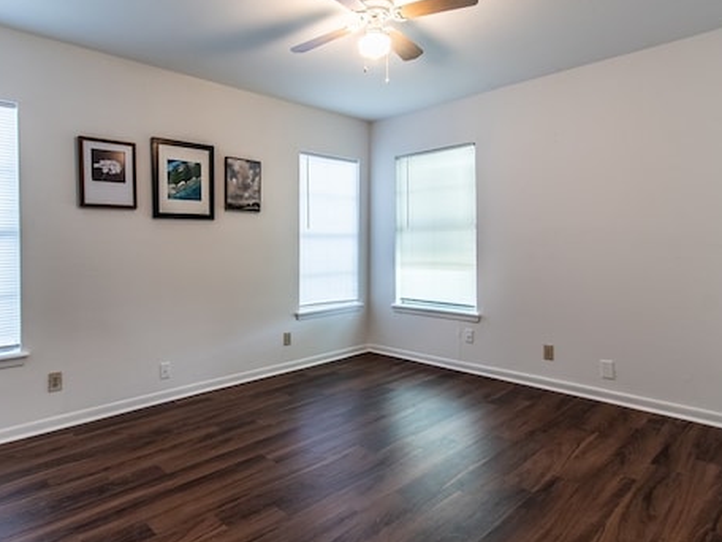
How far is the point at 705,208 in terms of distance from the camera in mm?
3126

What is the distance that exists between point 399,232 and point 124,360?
285 centimetres

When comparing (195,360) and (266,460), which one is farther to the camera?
(195,360)

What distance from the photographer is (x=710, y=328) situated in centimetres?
316

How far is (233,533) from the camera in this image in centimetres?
199

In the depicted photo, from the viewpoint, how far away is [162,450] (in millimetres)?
2729

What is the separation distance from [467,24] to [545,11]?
0.43 meters

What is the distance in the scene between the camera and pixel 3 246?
9.11 feet

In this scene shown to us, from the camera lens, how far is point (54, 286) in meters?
2.96

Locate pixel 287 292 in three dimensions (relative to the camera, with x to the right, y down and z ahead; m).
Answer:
(-0.70, 0.19, 4.37)

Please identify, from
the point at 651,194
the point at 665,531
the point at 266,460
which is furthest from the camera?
the point at 651,194

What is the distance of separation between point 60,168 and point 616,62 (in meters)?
3.92

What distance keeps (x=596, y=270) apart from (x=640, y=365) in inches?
28.6

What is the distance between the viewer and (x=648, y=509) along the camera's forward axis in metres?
2.21

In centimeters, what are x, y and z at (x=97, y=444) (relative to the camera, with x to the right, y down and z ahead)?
(-159, 104, 279)

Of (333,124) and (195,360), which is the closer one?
(195,360)

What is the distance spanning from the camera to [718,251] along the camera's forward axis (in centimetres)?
310

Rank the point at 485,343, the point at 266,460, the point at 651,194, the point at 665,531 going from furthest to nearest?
the point at 485,343
the point at 651,194
the point at 266,460
the point at 665,531

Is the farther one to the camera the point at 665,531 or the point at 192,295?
the point at 192,295

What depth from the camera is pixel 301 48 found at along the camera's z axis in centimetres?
253

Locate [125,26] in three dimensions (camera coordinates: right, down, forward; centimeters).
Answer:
(-142, -147, 268)

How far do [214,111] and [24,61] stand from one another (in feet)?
4.35

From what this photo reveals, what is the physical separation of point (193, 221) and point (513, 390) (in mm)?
2911
